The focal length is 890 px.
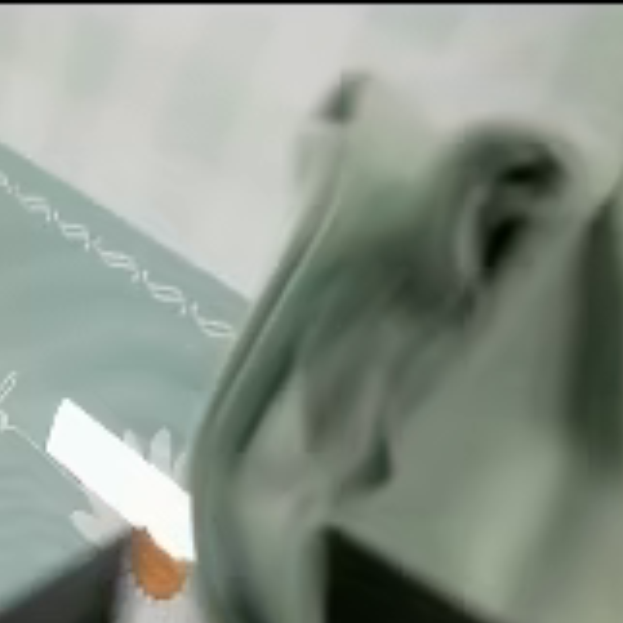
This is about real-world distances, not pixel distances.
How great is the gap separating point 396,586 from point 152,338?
10.82 inches

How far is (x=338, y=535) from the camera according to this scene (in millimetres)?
185

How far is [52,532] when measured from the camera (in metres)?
0.466

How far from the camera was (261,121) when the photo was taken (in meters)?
0.373

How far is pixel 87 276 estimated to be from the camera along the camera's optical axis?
0.441 m

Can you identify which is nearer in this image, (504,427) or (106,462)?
(504,427)

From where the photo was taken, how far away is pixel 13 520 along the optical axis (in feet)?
1.597

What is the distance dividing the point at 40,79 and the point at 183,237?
133mm

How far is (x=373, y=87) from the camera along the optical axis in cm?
33.9

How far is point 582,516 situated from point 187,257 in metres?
0.198

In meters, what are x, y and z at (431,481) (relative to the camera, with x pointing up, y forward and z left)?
(-0.061, 0.320, -0.043)

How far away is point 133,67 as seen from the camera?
1.365 ft

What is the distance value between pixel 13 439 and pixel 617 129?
34.8cm

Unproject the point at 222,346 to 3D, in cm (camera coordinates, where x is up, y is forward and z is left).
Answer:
(-1.5, 38.7, 3.9)

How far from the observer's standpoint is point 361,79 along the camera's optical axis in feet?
1.126

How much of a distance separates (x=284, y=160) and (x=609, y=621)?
0.208 m

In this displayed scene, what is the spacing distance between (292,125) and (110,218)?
0.115 meters

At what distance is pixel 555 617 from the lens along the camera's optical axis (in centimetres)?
30.6

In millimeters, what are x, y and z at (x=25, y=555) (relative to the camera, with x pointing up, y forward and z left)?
(-138, 482, 162)

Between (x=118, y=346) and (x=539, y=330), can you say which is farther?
(x=118, y=346)
